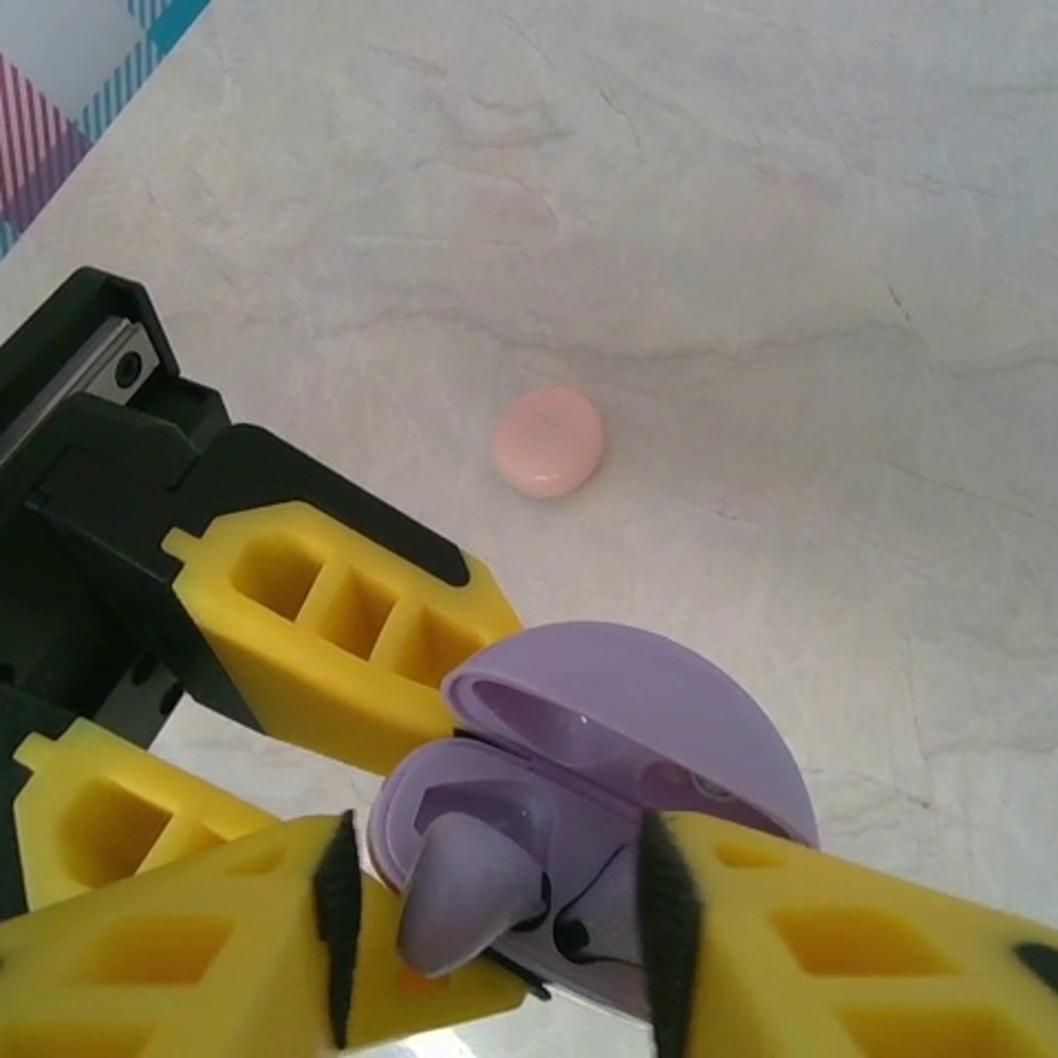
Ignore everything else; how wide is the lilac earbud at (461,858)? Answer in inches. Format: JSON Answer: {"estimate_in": 0.6}
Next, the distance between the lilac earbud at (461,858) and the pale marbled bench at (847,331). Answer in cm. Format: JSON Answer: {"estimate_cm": 32.8}
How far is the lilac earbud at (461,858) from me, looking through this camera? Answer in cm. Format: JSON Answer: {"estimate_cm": 9.5}
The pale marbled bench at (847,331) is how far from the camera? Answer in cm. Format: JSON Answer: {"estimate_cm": 35.9}
